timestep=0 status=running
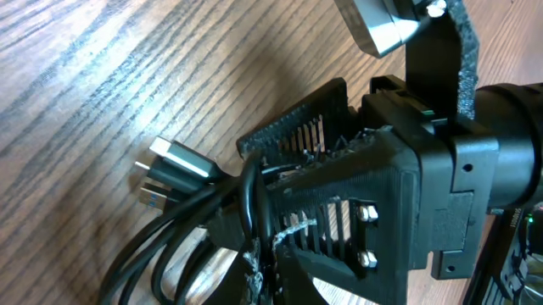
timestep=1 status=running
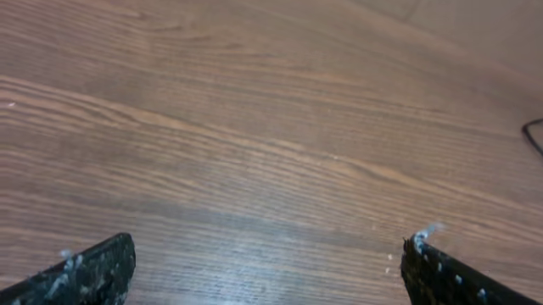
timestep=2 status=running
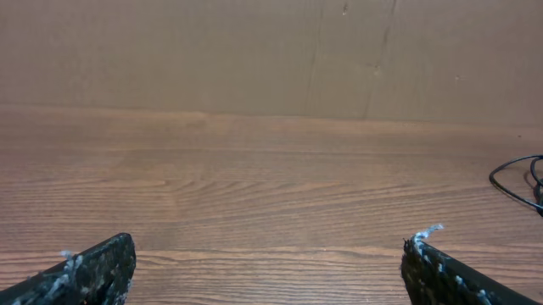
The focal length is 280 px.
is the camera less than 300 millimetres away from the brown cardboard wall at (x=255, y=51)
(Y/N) N
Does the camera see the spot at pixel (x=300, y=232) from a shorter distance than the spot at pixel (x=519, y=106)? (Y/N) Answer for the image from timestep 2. Y
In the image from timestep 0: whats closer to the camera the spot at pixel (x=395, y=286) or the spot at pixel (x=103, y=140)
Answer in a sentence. Of the spot at pixel (x=395, y=286) and the spot at pixel (x=103, y=140), the shallower in depth is the spot at pixel (x=395, y=286).
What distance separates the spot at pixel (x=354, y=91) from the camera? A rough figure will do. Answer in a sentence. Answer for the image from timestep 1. Relative to the camera, the spot at pixel (x=354, y=91) sits at a depth of 314 millimetres.
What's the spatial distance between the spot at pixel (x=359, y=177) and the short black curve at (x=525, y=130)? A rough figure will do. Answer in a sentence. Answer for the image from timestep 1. A string stretched from the spot at pixel (x=359, y=177) to the short black curve at (x=525, y=130) would measure 354 millimetres.
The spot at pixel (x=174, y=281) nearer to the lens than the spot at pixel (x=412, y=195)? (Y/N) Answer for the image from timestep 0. N
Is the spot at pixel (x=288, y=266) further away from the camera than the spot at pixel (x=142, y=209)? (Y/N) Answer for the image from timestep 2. N
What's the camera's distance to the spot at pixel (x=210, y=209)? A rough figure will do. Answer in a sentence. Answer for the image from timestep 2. In camera coordinates, the spot at pixel (x=210, y=209) has a depth of 345 millimetres.
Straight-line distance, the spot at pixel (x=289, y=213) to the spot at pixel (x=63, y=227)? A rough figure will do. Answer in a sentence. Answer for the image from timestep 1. In the real scene, the spot at pixel (x=289, y=213) and the spot at pixel (x=63, y=227) are separated by 131 millimetres, point to point.
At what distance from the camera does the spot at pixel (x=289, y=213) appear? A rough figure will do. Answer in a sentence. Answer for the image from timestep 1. Along the camera's viewing axis, the spot at pixel (x=289, y=213) is 193 millimetres out.
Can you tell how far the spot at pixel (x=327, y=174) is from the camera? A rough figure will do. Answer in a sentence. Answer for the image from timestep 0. In camera coordinates, the spot at pixel (x=327, y=174) has a depth of 93 millimetres.
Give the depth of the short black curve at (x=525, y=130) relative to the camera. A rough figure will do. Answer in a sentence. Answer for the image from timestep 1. The distance between the camera and the short black curve at (x=525, y=130) comes out to 408 millimetres.
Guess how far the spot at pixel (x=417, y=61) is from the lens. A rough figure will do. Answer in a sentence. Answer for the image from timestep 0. The estimated depth of the spot at pixel (x=417, y=61) from the camera is 123 millimetres.
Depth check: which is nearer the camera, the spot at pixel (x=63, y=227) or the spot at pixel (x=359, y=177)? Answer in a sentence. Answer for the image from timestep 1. Between the spot at pixel (x=63, y=227) and the spot at pixel (x=359, y=177), the one more in the foreground is the spot at pixel (x=63, y=227).
